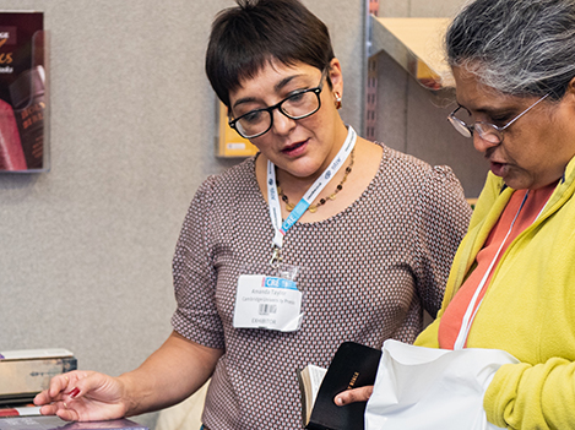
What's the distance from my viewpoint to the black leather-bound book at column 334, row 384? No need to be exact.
Approx. 6 feet
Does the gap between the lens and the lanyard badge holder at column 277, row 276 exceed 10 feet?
No
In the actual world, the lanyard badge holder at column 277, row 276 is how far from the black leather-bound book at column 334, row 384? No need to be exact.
Approx. 1 foot
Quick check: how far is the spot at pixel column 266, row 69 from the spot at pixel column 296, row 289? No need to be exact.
Approx. 1 foot
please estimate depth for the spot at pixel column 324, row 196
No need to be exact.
Approx. 7 feet
